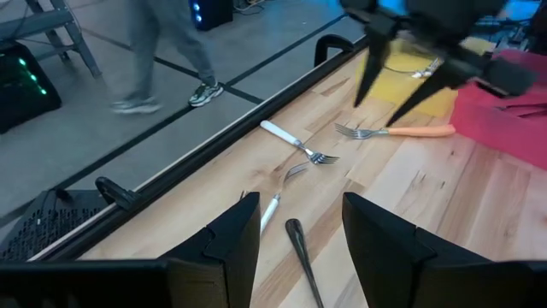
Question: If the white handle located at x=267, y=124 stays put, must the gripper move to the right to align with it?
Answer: no

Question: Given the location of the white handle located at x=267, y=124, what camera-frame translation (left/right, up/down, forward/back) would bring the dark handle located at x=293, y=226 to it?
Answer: left by 3.8 cm, up by 14.6 cm and forward by 14.8 cm

